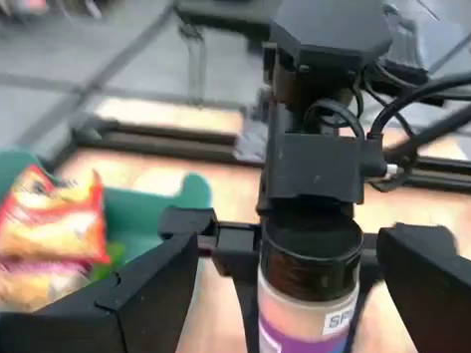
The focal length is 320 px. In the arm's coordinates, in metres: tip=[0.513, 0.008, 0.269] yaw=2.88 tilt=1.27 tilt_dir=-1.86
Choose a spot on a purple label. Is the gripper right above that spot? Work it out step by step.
Purple label: pixel (274, 339)
Spot straight below the gripper: (273, 306)
Gap right in the image ≈ 0.002 m
Gap up in the image ≈ -0.001 m
Image right, in the arm's axes = (cos(yaw), sin(yaw)) = (cos(2.88), sin(2.88)) = (-0.966, 0.259)
Image up, in the arm's axes = (-sin(yaw), cos(yaw)) = (-0.259, -0.966)
Move = gap right × image right + gap up × image up = 0.002 × (-0.966, 0.259) + (-0.001) × (-0.259, -0.966) = (-0.002, 0.001) m
Goal = tip + move = (0.513, 0.008) + (-0.002, 0.001) = (0.511, 0.009) m
Distance to move = √((-0.002)² + 0.001²) = 0.002 m
Lined up (within 0.02 m)? 0.002 < 0.02, so yes
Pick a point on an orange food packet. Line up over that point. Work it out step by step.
Orange food packet: pixel (48, 227)
Spot straight below the gripper: (273, 306)
Gap right in the image ≈ -0.219 m
Gap up in the image ≈ 0.165 m
Image right, in the arm's axes = (cos(yaw), sin(yaw)) = (cos(2.88), sin(2.88)) = (-0.966, 0.259)
Image up, in the arm's axes = (-sin(yaw), cos(yaw)) = (-0.259, -0.966)
Move = gap right × image right + gap up × image up = -0.219 × (-0.966, 0.259) + 0.165 × (-0.259, -0.966) = (0.169, -0.216) m
Goal = tip + move = (0.513, 0.008) + (0.169, -0.216) = (0.682, -0.208) m
Distance to move = √(0.169² + (-0.216)²) = 0.274 m
Lined up before moving (within 0.02 m)? 0.274 ≥ 0.02, so no
